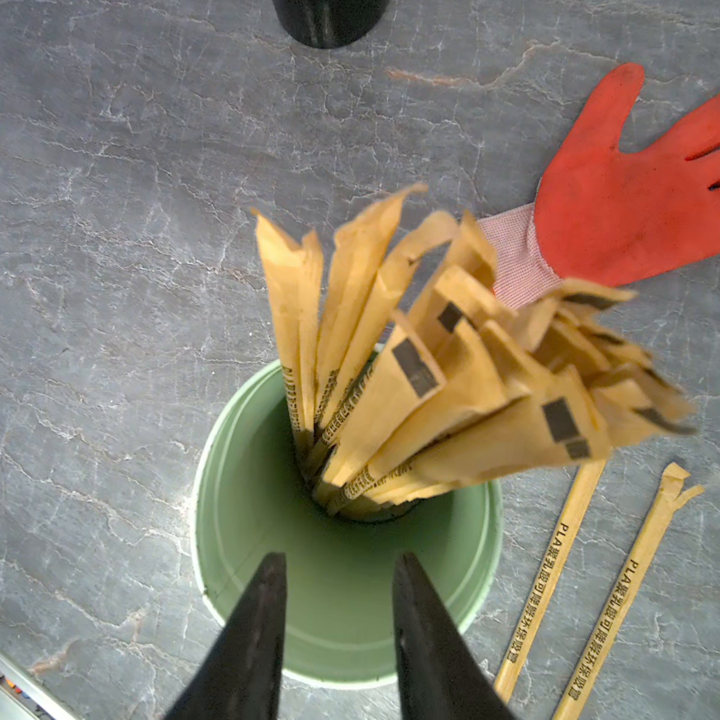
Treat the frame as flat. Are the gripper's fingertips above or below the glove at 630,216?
below
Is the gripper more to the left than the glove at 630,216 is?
yes
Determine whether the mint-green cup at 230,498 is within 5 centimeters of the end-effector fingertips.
no
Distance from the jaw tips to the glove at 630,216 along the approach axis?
~0.211 meters
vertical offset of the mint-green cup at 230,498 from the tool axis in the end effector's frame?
0.031 meters down
